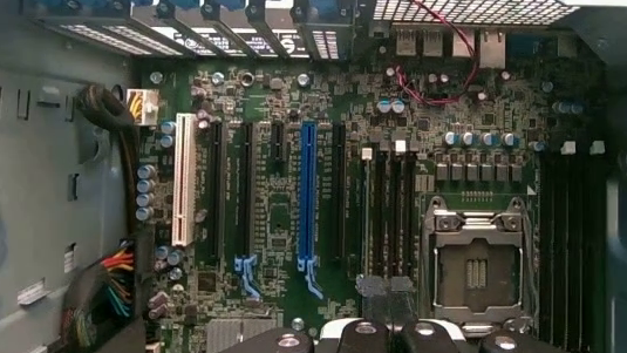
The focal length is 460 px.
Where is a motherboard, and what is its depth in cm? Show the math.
Location: (300, 181)
Endpoints: (139, 220), (539, 177)
Apparent size = sqrt((539 - 139)^2 + (220 - 177)^2) = 402 px
Physical size ≈ 27.3 cm
Depth = focal length * physical size / apparent size = 460 * 27.3 / 402 = 31.2 cm
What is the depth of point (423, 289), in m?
0.314
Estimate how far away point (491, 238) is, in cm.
31.1
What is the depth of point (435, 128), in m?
0.322
